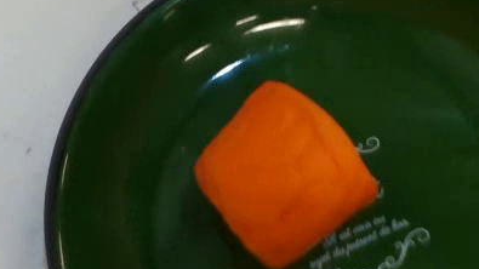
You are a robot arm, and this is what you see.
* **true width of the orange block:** 5 centimetres.
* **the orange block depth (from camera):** 25 centimetres.
